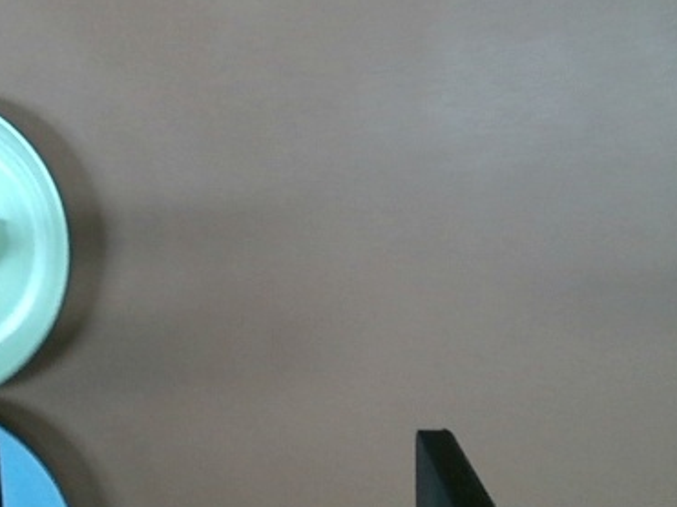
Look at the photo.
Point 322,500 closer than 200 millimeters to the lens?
No.
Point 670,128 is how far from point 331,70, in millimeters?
That's roughly 205 millimeters.
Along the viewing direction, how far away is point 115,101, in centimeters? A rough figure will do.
The camera is 43 centimeters from point 115,101.
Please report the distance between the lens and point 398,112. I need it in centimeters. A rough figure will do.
It's about 43 centimeters away.
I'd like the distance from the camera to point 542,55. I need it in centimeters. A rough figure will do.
The camera is 43 centimeters from point 542,55.
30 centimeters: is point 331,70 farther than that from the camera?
Yes.
